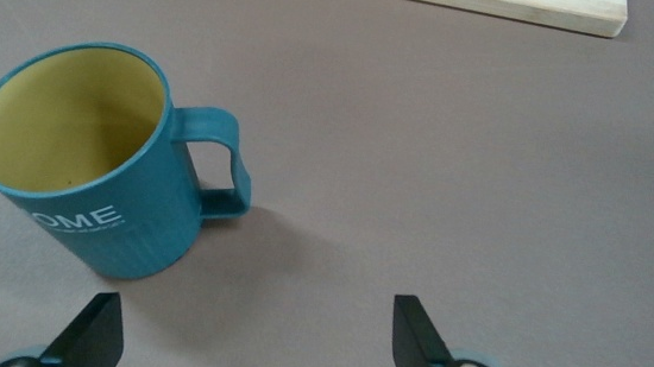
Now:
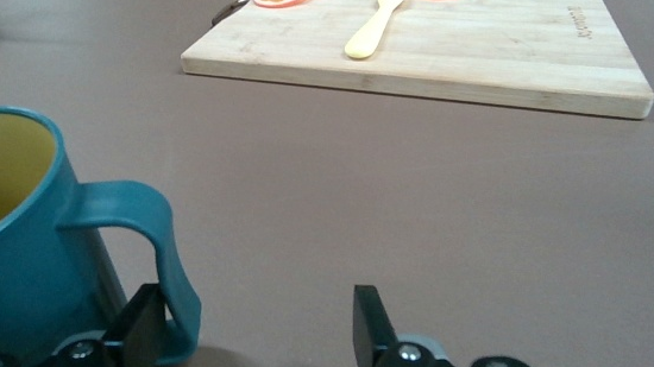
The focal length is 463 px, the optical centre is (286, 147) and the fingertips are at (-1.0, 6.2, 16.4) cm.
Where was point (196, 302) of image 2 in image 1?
[248, 180]
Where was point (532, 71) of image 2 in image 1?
out of view
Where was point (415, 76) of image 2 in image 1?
out of view
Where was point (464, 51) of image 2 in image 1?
out of view
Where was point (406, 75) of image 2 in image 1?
out of view
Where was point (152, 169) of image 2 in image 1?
[195, 62]
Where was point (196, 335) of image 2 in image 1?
[249, 202]
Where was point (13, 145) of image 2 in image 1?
[119, 72]
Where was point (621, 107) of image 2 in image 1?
[596, 26]
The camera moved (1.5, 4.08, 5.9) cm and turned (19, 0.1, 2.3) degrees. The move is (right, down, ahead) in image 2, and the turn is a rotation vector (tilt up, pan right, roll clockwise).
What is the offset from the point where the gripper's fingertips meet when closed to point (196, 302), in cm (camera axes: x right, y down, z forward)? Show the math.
In image 1: (248, 180)
Lens distortion: small
With the camera's turn undone = (248, 180) rotated by (-19, -0.1, -2.3) degrees = (249, 346)
Disparity in x = 249 − 196 = 53 px
Pixels from centre = 249 − 286 = -37 px
Depth = (focal length × move right − pixels from centre × move ahead) / disparity = (463 × 1.5 − (-37) × 5.9) / 53 = (694.5 − (-218.3)) / 53 = 912.8 / 53 = 17.2 cm
Right of the camera = (x − centre x) × depth / focal length = (196 − 286) × 17.2 / 463 = -3.3 cm
Down from the camera = (y − centre y) × depth / focal length = (302 − 147) × 17.2 / 463 = 5.8 cm
From the fingertips = (right, down, depth) − fingertips = (-3.3, 5.8, 17.2) − (-1.0, 6.2, 16.4) = (-2.3, -0.4, 0.8) cm
Between the fingers? maybe
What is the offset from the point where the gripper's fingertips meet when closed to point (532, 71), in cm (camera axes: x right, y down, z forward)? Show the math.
In image 1: out of view, so can't triangulate
Depth by eye ≈ 31.1 cm
Right of the camera ≈ 16.7 cm
Down from the camera ≈ -5.2 cm
From the fingertips = (right, down, depth) − fingertips = (16.7, -5.2, 31.1) − (-1.0, 6.2, 16.4) = (17.7, -11.4, 14.7) cm
Between the fingers? no
